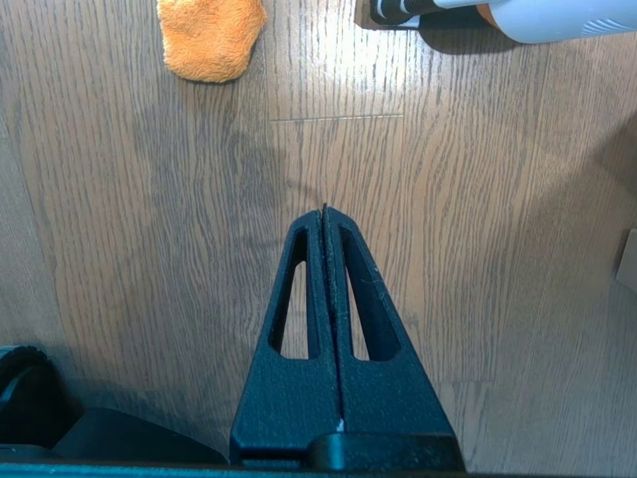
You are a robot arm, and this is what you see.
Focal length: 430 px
**Question:** Say whether the orange cloth @ x=209, y=36 sits closer to the lens than the spot at pixel x=546, y=33 does. Answer yes or no.
**Answer:** No

**Question:** Distance, the orange cloth @ x=209, y=36 to the spot at pixel x=41, y=403? Use a full sentence.
**Answer:** Measured in 3D, the distance from the orange cloth @ x=209, y=36 to the spot at pixel x=41, y=403 is 0.429m.

**Question:** What's the straight distance from the spot at pixel x=494, y=153 over to the spot at pixel x=152, y=158? Use a full sentence.
**Answer:** Between the spot at pixel x=494, y=153 and the spot at pixel x=152, y=158, the distance is 0.338m.

**Question:** Find the depth of the spot at pixel x=41, y=403. Use a full sentence.
**Answer:** The spot at pixel x=41, y=403 appears at a camera distance of 0.453m.

**Question:** Which has more distance from the camera: the spot at pixel x=391, y=239 or the spot at pixel x=160, y=67? Use a full sentence.
**Answer:** Out of the spot at pixel x=160, y=67 and the spot at pixel x=391, y=239, the one further from the camera is the spot at pixel x=391, y=239.

**Question:** What depth would a depth sensor at the camera report for the spot at pixel x=494, y=153? Use a full sentence.
**Answer:** Measured from the camera, the spot at pixel x=494, y=153 is 0.436m away.

**Question:** Distance of the spot at pixel x=22, y=206 from the lens? Use a full sentence.
**Answer:** In this image, the depth of the spot at pixel x=22, y=206 is roughly 0.415m.

**Question:** Compute the norm of the vector from the spot at pixel x=22, y=206 to the spot at pixel x=160, y=67. Use a full sentence.
**Answer:** The direct distance between the spot at pixel x=22, y=206 and the spot at pixel x=160, y=67 works out to 0.204m.

